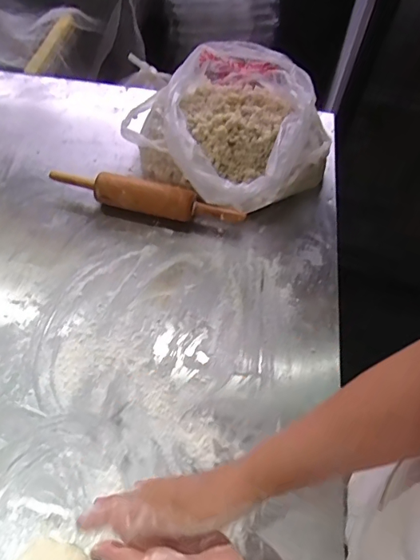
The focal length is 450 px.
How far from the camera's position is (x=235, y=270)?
736 mm

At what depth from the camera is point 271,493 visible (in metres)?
0.39

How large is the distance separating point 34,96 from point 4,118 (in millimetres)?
85

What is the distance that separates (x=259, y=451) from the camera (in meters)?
0.39

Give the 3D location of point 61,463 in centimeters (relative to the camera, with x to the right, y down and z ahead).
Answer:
(-18.9, 23.4, 57.2)

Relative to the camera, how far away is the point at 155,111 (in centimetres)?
82.0

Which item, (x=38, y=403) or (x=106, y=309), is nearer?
(x=38, y=403)

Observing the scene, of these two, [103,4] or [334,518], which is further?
[103,4]

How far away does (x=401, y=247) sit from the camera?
1.42m

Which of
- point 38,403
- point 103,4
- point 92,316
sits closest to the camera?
point 38,403

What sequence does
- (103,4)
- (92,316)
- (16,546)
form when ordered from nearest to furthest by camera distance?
(16,546)
(92,316)
(103,4)

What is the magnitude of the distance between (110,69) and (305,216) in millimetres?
810

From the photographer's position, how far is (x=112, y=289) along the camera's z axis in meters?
0.71

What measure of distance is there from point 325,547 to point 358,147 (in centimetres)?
100.8

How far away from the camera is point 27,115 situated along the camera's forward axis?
903 millimetres

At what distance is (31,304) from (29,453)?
22.0 centimetres

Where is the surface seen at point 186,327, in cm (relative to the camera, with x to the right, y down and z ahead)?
(-3.6, 7.2, 67.7)

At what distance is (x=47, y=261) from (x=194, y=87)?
1.378 ft

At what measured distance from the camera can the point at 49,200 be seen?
2.607ft

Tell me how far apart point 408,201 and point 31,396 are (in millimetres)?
1160

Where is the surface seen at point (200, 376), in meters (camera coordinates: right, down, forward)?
(-0.013, 0.138, 0.637)

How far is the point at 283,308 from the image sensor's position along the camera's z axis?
71.0 centimetres

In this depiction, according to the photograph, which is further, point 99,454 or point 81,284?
point 81,284
